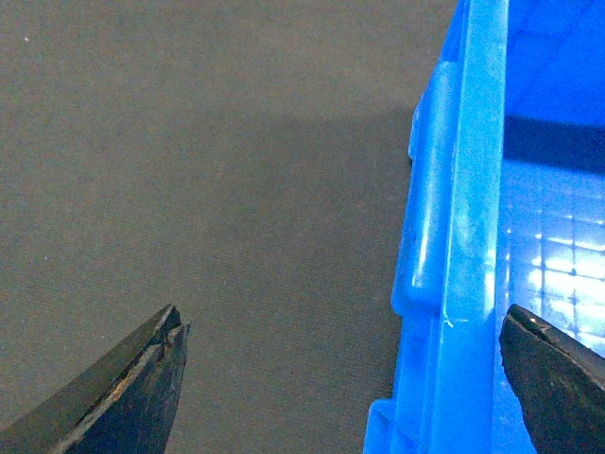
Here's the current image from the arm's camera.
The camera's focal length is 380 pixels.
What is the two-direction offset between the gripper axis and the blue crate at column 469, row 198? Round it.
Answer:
4cm right, 2cm up.
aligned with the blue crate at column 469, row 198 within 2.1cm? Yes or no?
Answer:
no
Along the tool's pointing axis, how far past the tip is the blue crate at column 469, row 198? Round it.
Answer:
3cm forward.
